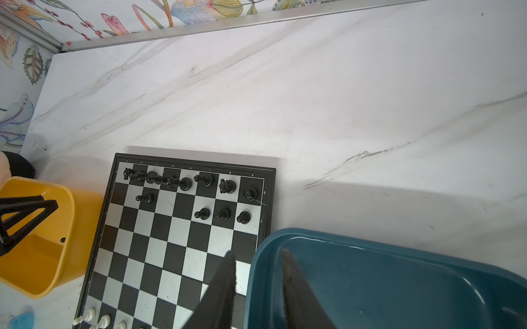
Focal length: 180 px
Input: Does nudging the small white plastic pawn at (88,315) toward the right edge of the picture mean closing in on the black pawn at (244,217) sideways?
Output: yes
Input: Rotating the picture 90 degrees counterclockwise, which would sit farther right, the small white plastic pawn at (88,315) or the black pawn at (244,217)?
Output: the small white plastic pawn
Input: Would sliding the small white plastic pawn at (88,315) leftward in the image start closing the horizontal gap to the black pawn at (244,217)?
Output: no
